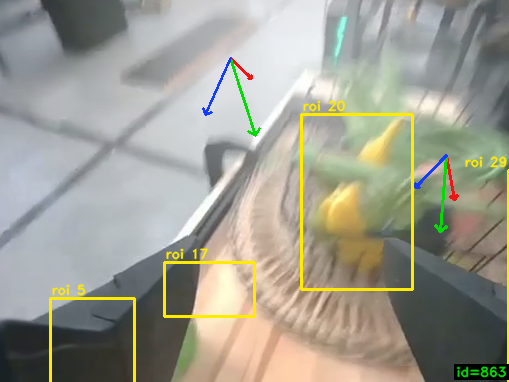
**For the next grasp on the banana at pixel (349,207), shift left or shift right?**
Right.

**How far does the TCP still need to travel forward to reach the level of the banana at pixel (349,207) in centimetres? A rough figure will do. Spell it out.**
Twenty-one centimetres.

